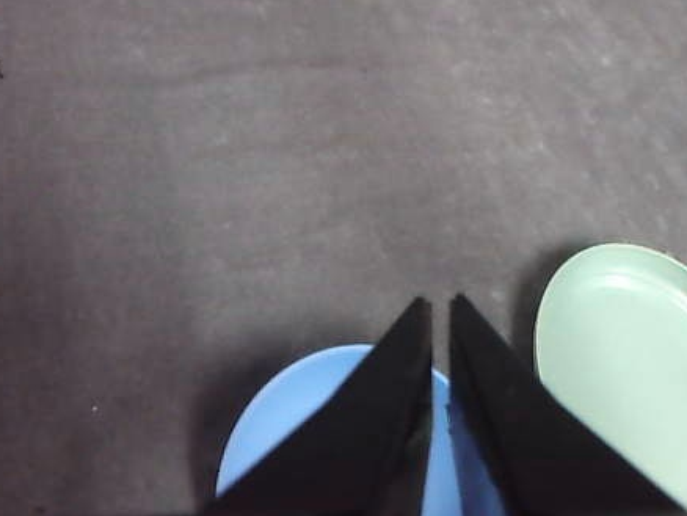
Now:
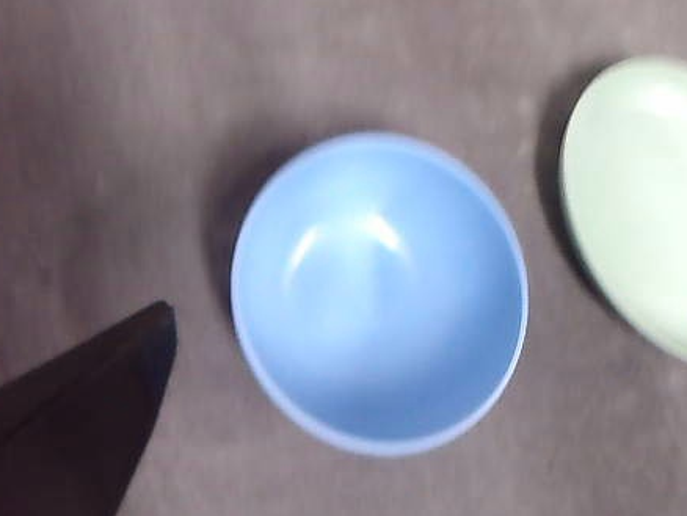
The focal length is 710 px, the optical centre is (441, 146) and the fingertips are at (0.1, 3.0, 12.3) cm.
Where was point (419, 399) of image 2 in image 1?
out of view
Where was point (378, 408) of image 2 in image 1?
out of view
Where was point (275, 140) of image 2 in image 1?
[260, 350]
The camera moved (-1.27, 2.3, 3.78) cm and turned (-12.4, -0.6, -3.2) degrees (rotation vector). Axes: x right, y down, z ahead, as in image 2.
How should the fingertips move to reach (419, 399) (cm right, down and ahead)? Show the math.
Match in image 1: out of view, so can't triangulate
Estimated depth ≈ 32.4 cm
Right of the camera = (x − centre x) × depth ÷ focal length = (419 − 441) × 32.4 ÷ 710 = -1.0 cm
Down from the camera = (y − centre y) × depth ÷ focal length = (399 − 146) × 32.4 ÷ 710 = 11.5 cm
Offset = (right, down, depth) − fingertips = (-1.0, 11.5, 32.4) − (0.1, 3.0, 12.3) = (-1.1, 8.5, 20.1) cm
Would the fingertips close on that exact spot? no
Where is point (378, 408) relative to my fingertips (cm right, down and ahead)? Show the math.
Match in image 1: out of view, so can't triangulate
Estimated depth ≈ 31.7 cm
Right of the camera = (x − centre x) × depth ÷ focal length = (378 − 441) × 31.7 ÷ 710 = -2.8 cm
Down from the camera = (y − centre y) × depth ÷ focal length = (408 − 146) × 31.7 ÷ 710 = 11.7 cm
Offset = (right, down, depth) − fingertips = (-2.8, 11.7, 31.7) − (0.1, 3.0, 12.3) = (-2.9, 8.7, 19.4) cm
Would the fingertips close on that exact spot? no
